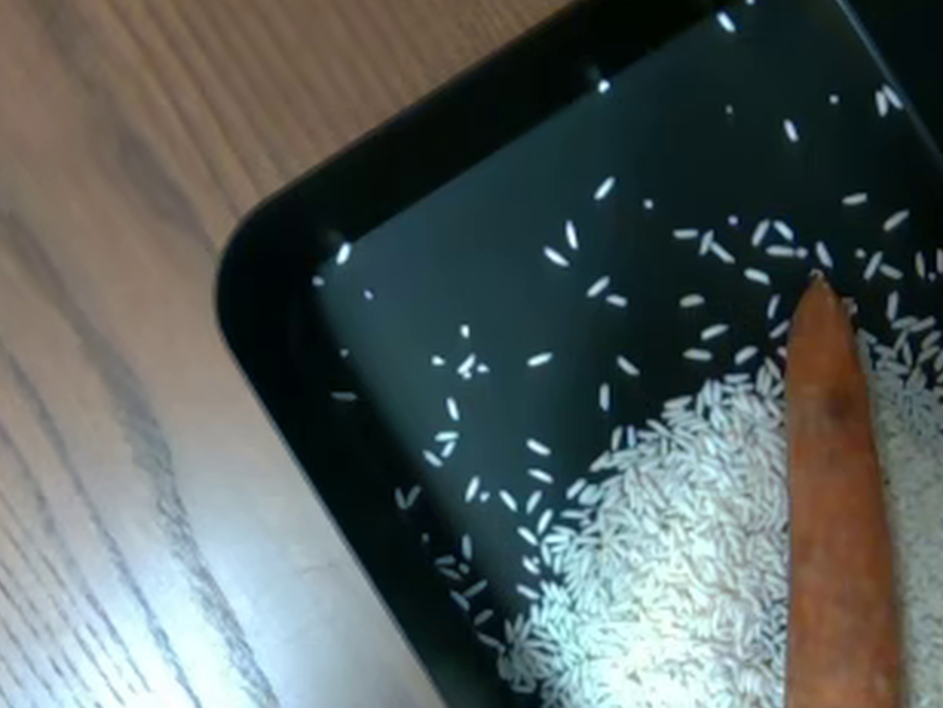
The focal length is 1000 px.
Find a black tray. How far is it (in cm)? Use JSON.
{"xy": [451, 219], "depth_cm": 26.0}
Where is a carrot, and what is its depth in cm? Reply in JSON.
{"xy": [846, 642], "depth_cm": 23.3}
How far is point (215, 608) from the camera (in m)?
0.274
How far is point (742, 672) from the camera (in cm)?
25.6
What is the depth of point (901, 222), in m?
0.250
